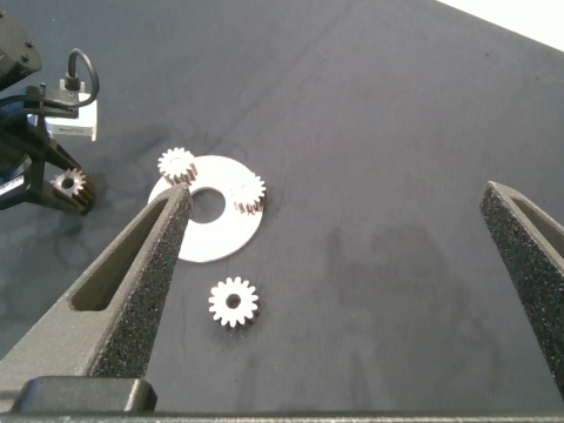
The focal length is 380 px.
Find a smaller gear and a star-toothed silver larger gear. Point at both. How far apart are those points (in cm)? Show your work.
Smaller gear: pixel (234, 300), depth ≈ 42.1 cm
Star-toothed silver larger gear: pixel (73, 182), depth ≈ 44.4 cm
Difference across the image ≈ 23.4 cm
Depth difference = 44.4 − 42.1 = 2.3 cm
Total distance = √(difference across the image² + depth difference²) = √(23.4² + 2.3²) = 23.5 cm
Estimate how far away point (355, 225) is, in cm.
45.9
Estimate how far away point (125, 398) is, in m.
0.059
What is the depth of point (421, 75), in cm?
56.0
